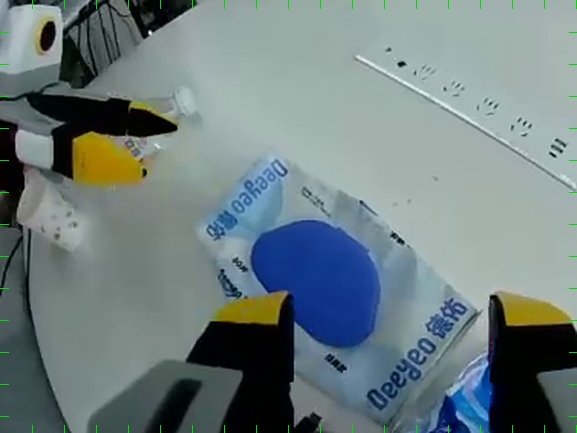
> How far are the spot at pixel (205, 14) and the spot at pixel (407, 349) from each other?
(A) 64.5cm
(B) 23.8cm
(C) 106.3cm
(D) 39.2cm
A
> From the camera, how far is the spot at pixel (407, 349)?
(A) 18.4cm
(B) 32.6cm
A
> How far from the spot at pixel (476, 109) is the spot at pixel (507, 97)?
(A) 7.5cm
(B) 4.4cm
B
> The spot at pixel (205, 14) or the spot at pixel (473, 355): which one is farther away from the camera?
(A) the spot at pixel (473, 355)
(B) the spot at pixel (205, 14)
B
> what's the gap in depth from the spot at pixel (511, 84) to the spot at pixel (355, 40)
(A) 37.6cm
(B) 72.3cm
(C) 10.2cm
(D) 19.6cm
C
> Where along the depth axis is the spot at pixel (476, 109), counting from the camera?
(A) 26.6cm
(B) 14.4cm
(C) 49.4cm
A
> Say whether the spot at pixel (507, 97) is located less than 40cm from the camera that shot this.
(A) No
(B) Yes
B
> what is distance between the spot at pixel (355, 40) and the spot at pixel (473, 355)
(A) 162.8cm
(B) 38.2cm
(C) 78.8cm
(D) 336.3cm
B
